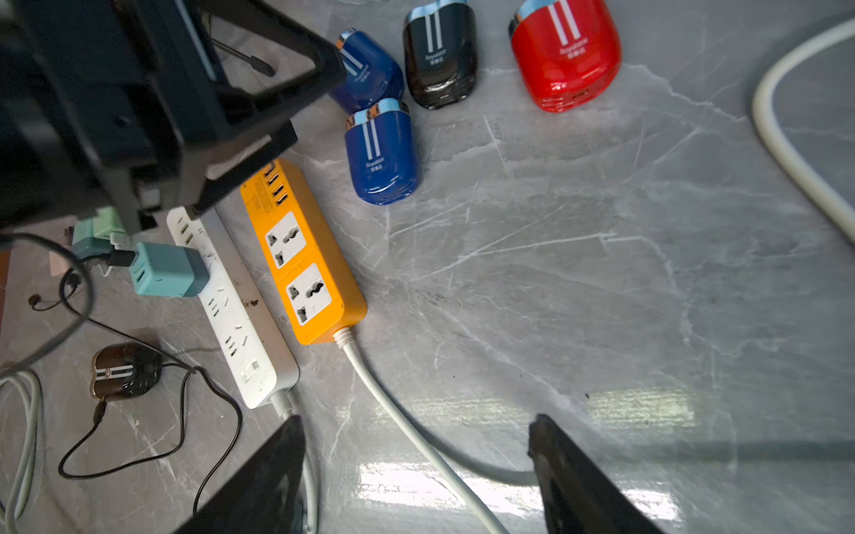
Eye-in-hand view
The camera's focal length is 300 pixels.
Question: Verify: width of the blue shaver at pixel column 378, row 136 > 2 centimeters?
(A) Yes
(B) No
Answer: (A) Yes

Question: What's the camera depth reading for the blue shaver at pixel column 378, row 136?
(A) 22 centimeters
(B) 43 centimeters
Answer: (A) 22 centimeters

